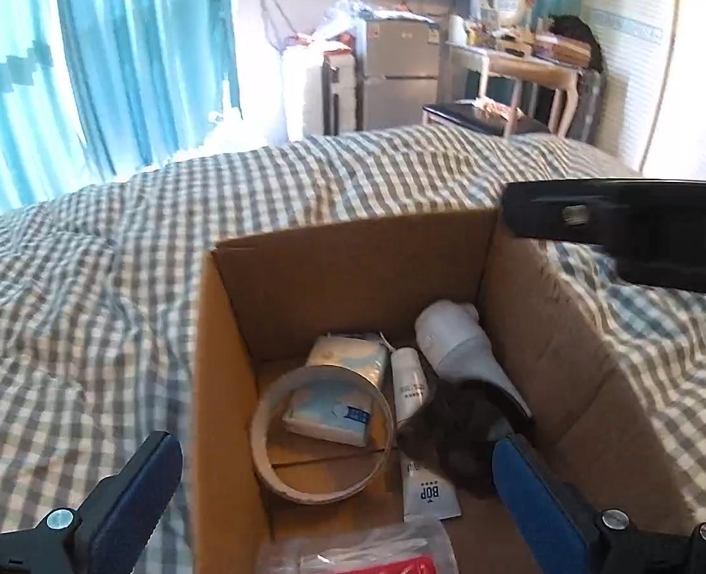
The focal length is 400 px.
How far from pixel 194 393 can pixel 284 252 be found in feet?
0.35

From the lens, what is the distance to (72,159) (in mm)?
1544

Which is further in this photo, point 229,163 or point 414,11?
point 414,11

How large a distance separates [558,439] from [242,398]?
7.49 inches

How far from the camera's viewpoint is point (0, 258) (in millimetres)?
327

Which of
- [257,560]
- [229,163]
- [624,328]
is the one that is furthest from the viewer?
[229,163]

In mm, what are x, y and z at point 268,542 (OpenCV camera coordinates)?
(-42, 129, 168)

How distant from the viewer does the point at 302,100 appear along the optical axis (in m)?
1.65

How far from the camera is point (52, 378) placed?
23.9 centimetres

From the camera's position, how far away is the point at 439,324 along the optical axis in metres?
0.26

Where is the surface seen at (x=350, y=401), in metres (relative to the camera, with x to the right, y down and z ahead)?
(-0.001, 0.069, 0.231)

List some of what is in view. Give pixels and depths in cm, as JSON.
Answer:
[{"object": "pale tissue pack", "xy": [326, 412], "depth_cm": 22.9}, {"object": "white bottle", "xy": [458, 345], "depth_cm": 24.6}, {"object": "small white tube", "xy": [408, 384], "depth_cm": 24.9}, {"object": "small white sachet marked BOP", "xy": [429, 493], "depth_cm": 20.3}, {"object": "open cardboard box", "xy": [344, 296], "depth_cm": 26.0}, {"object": "grey-and-white checked duvet", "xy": [31, 335], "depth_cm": 25.4}]

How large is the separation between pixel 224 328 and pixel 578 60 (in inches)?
98.68

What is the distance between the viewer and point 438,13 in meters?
1.85

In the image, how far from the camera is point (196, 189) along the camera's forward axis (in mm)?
452

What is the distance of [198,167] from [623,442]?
545 millimetres

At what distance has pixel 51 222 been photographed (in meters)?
0.43

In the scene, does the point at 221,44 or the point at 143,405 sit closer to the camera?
the point at 143,405
